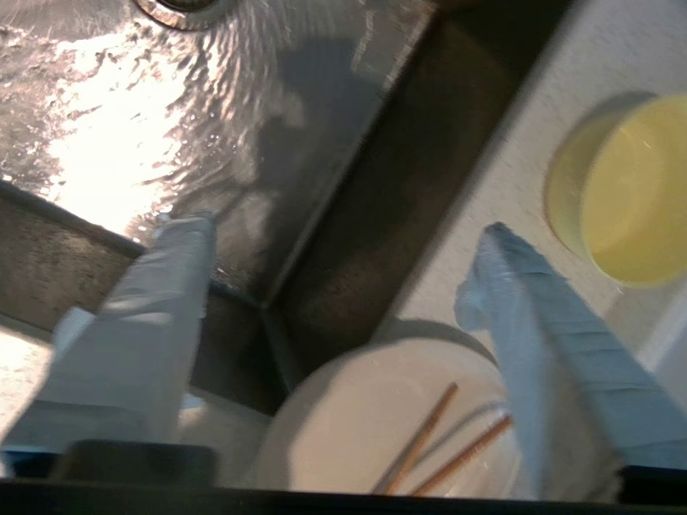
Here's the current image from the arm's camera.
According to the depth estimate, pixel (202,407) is 309 mm from the camera.
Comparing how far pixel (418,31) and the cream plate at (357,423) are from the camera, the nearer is the cream plate at (357,423).
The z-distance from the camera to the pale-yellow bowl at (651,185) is 344 mm.
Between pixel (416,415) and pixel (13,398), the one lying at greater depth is pixel (416,415).
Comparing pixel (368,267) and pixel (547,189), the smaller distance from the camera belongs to pixel (547,189).
